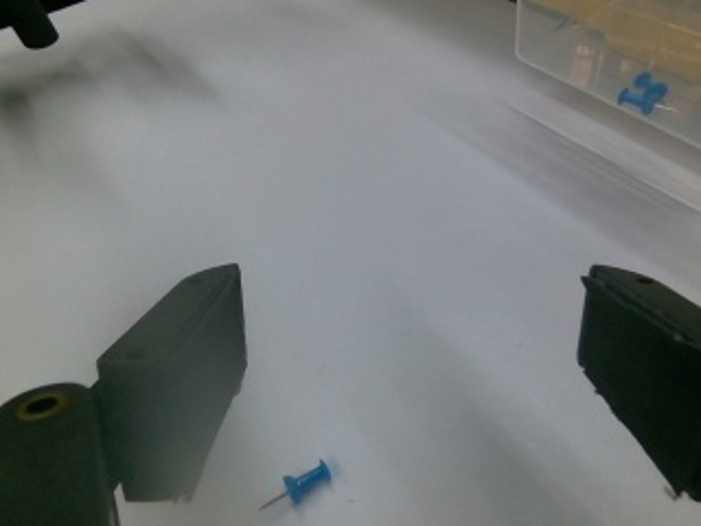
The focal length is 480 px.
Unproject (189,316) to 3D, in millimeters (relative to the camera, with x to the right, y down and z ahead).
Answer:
(-25, 8, 76)

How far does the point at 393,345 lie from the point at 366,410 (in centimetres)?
2.5

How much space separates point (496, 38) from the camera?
0.29 meters

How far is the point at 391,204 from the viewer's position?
8.43 inches

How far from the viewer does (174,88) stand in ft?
1.04

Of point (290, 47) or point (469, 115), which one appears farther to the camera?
point (290, 47)

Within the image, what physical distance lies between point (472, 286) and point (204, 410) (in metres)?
0.12

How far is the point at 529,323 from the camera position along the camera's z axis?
165 mm

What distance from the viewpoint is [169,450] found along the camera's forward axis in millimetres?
65

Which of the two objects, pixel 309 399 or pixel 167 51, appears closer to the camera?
pixel 309 399

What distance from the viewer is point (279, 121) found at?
27.2cm

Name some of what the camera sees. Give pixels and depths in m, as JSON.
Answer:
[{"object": "small blue plastic pushpin", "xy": [301, 485], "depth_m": 0.143}]

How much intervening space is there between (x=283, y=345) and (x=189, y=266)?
6.5 centimetres

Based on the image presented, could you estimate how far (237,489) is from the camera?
5.87 inches

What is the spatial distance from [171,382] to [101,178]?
24.0 centimetres

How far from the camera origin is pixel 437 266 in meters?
0.19

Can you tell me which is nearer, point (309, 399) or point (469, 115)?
point (309, 399)

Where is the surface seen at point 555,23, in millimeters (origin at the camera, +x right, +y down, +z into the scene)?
(107, -125, 241)
